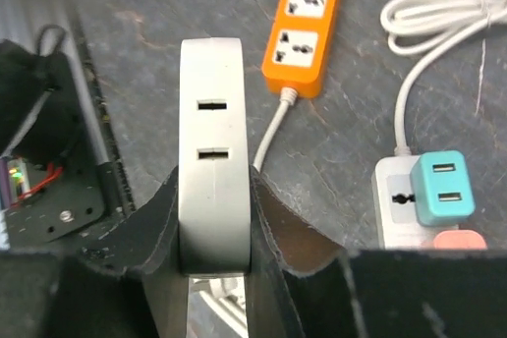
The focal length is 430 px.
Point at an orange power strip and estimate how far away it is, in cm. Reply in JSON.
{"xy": [294, 67], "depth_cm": 35.7}
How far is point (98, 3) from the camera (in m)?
0.483
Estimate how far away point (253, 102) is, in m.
0.388
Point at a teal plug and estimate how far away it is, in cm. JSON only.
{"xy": [441, 185], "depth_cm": 25.3}
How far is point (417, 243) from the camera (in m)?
0.285
